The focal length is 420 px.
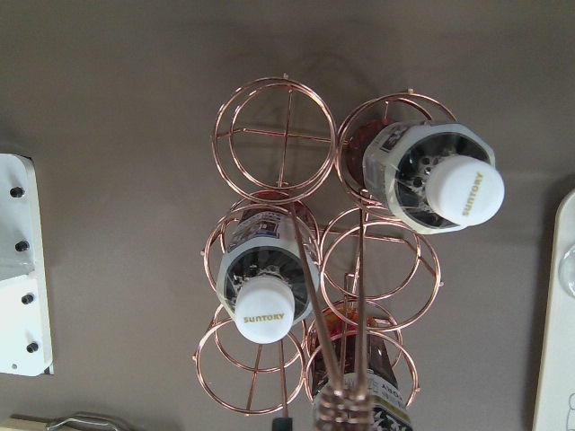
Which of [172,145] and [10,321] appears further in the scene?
[10,321]

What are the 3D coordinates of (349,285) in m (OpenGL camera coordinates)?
(0.062, -0.069, -0.428)

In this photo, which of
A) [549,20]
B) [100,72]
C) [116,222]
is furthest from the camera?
[116,222]

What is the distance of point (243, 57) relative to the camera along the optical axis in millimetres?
395

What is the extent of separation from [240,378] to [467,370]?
0.242 metres

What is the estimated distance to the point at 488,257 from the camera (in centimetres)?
40.5

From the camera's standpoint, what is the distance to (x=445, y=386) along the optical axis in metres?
0.438

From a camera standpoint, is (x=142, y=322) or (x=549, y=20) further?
(x=142, y=322)

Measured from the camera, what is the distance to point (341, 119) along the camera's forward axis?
0.396 m

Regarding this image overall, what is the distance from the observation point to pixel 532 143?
37.9 centimetres

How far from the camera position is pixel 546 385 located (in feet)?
1.384

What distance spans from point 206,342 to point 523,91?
0.402 m

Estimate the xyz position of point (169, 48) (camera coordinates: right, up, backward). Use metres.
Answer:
(-0.114, 0.163, -0.402)

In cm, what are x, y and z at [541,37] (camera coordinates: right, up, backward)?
(22.0, 15.7, -36.1)

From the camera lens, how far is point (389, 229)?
0.412 meters

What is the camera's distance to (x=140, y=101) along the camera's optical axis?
16.39 inches

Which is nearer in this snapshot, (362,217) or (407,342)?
(362,217)

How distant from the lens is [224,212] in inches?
16.90

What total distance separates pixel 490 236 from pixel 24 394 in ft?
1.853

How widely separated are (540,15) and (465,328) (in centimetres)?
29.6

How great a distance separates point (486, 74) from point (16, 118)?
0.467 metres

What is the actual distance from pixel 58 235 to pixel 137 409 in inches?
8.73

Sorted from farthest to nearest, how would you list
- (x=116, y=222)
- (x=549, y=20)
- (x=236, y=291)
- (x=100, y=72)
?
(x=116, y=222)
(x=100, y=72)
(x=549, y=20)
(x=236, y=291)
